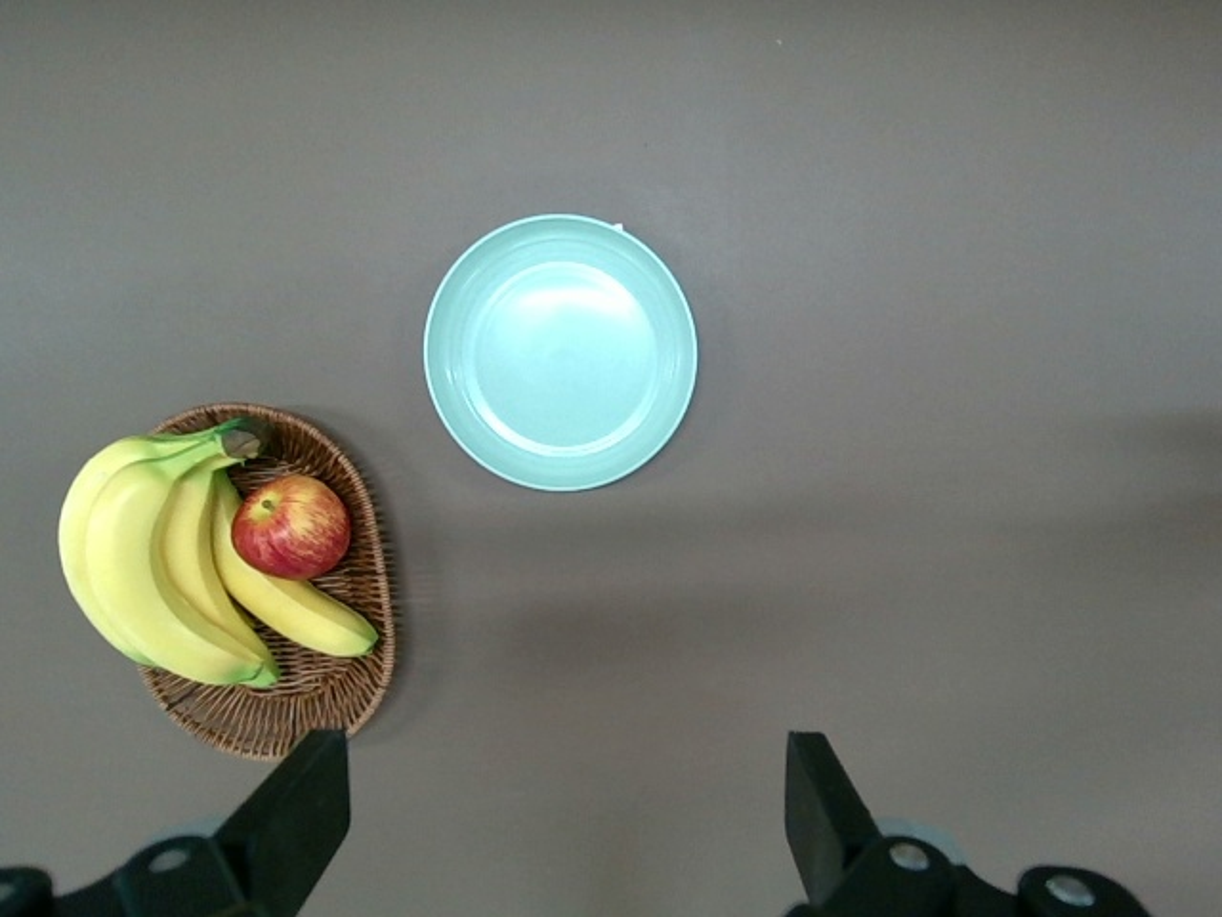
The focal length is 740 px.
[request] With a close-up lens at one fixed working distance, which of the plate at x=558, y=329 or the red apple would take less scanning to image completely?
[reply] The red apple.
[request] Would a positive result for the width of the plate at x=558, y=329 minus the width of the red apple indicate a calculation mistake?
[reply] No.
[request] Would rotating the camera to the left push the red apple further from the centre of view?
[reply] No.
